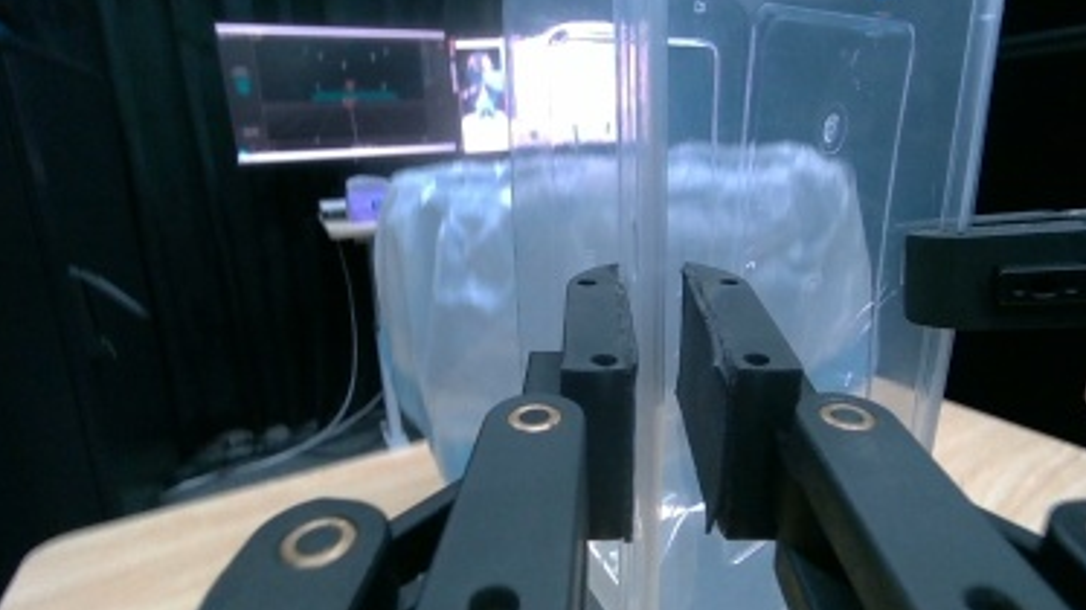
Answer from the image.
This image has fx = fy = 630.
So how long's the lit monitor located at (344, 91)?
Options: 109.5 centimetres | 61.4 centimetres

61.4 centimetres

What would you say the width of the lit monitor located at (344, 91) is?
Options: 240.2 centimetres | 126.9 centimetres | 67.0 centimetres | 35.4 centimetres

35.4 centimetres

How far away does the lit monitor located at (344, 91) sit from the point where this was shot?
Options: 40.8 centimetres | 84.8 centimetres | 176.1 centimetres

176.1 centimetres

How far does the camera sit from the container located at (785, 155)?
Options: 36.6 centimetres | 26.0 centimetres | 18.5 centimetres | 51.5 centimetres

18.5 centimetres

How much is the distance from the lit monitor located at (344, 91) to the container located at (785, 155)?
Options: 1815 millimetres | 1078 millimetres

1815 millimetres

